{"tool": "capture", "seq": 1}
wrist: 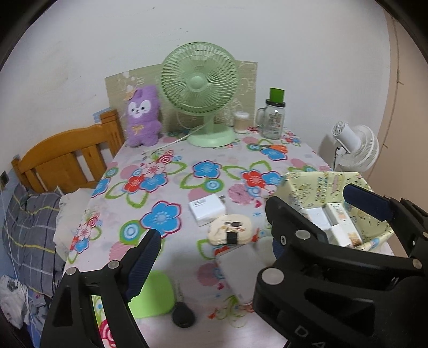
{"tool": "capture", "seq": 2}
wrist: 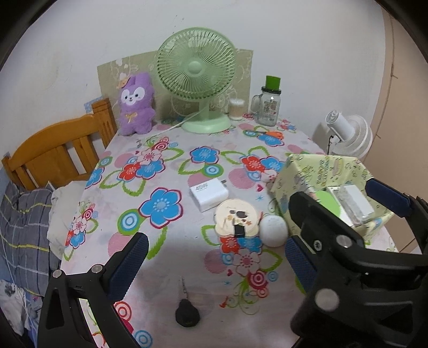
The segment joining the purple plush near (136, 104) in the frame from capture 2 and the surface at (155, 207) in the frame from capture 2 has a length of 14.7 in.
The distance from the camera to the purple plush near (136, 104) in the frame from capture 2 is 17.5 in.
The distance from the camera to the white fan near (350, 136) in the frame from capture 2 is 23.3 in.
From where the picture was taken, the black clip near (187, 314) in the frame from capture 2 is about 6.2 in away.
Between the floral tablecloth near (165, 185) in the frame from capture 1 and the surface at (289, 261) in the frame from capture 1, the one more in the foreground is the surface at (289, 261) in the frame from capture 1.
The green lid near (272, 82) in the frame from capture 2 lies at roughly 17.7 in from the camera.
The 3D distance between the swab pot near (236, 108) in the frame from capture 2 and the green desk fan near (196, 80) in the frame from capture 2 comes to 9.6 in.
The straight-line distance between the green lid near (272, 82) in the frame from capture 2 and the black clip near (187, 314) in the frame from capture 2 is 24.7 in.
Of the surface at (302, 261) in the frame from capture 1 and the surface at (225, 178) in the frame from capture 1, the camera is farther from the surface at (225, 178) in the frame from capture 1.
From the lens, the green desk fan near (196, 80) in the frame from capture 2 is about 13.6 in away.
